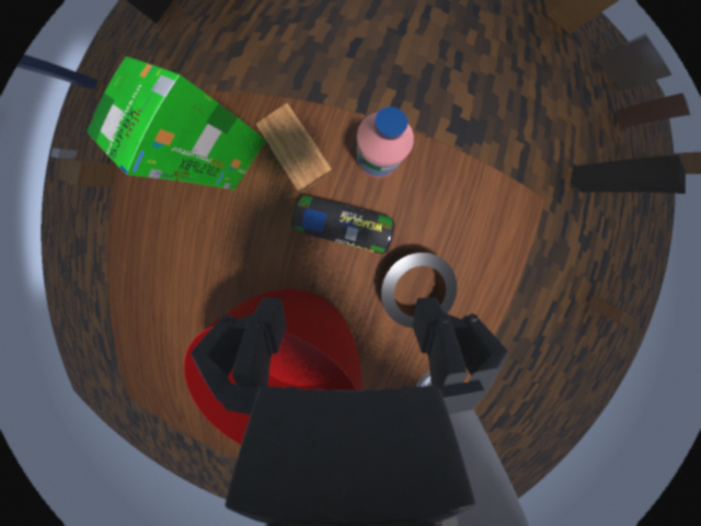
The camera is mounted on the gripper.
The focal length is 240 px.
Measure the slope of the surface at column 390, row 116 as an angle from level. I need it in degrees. ~0°
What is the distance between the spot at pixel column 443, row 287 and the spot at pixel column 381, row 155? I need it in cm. ~21 cm
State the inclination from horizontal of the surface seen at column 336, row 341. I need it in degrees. ~89°
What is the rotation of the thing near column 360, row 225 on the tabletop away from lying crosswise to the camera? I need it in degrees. ~15°
